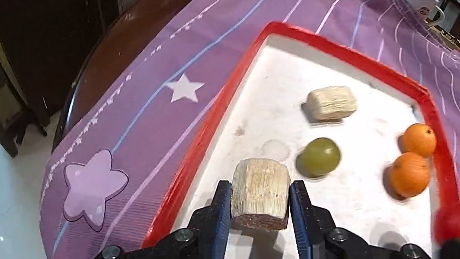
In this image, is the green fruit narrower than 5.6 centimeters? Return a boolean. true
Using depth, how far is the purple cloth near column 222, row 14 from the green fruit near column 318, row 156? 19.8 centimeters
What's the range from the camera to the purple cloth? 26.2 centimeters
